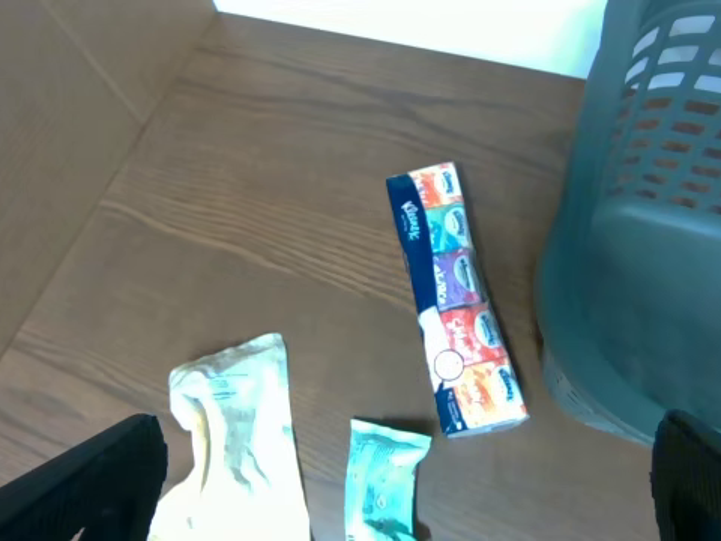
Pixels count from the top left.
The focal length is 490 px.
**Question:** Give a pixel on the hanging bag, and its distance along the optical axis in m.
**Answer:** I can't tell, because I don't see any hanging bag.

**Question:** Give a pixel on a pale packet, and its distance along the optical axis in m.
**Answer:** (241, 429), 0.469 m

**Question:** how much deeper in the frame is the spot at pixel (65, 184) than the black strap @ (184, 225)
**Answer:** I don't see a black strap.

